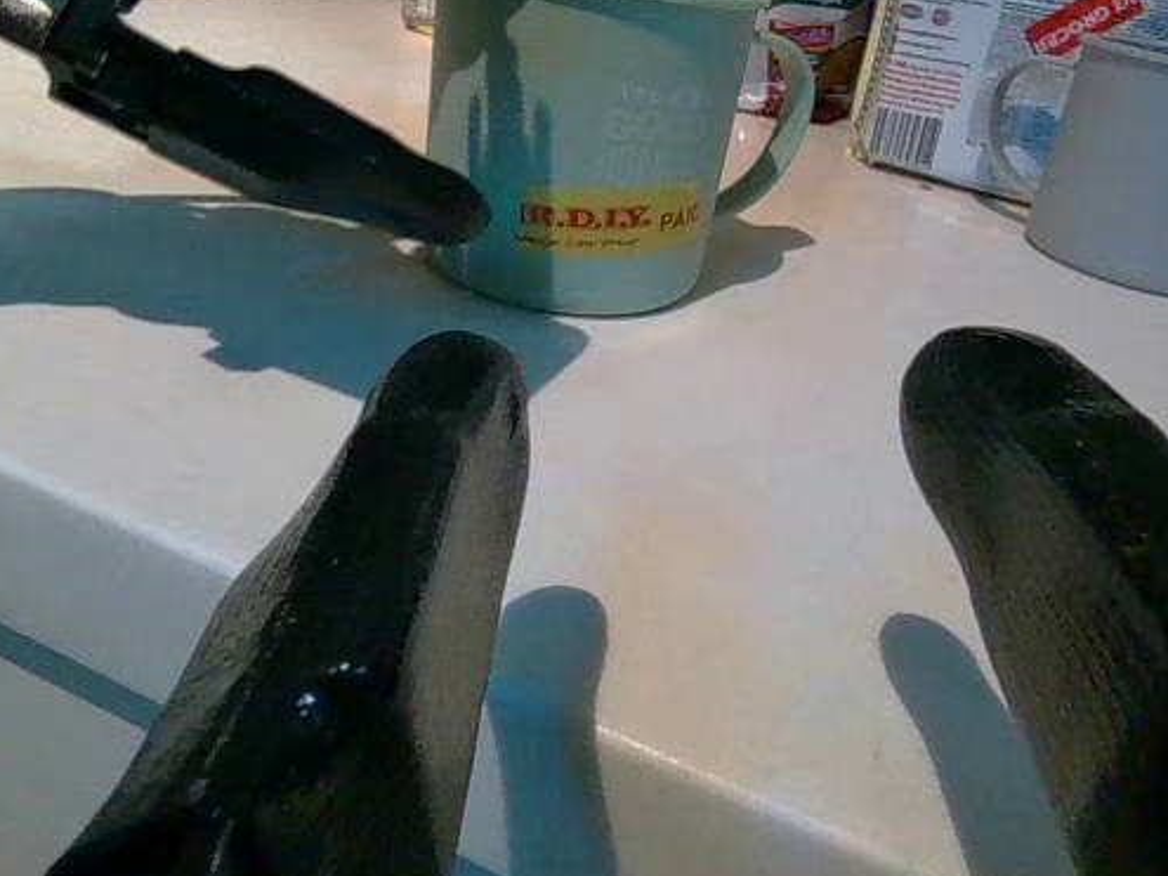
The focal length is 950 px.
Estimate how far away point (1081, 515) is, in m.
0.07
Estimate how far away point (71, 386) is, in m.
0.17
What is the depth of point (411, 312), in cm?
22.2
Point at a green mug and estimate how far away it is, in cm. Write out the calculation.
Position in the image: (591, 131)
Endpoints: (428, 123), (727, 146)
Size in the image = sqrt((727 - 428)^2 + (146 - 123)^2) = 300 px
Actual size ≈ 7.4 cm
Distance from the camera = focal length * actual size / size in the image = 950 * 7.4 / 300 = 23.4 cm
